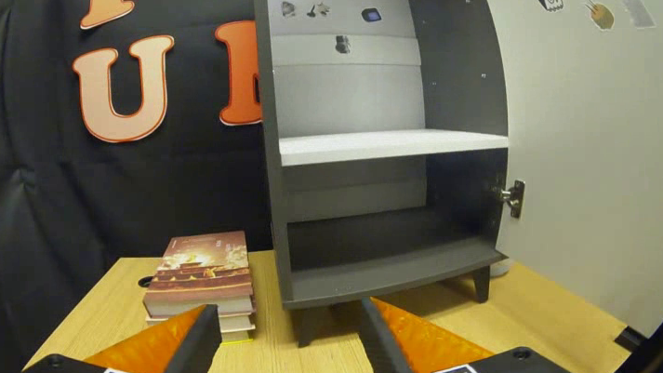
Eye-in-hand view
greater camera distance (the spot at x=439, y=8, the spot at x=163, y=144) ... The spot at x=163, y=144
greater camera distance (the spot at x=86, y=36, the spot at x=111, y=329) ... The spot at x=86, y=36
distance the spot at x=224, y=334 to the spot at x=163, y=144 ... 0.536 m
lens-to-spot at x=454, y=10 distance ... 0.425 m
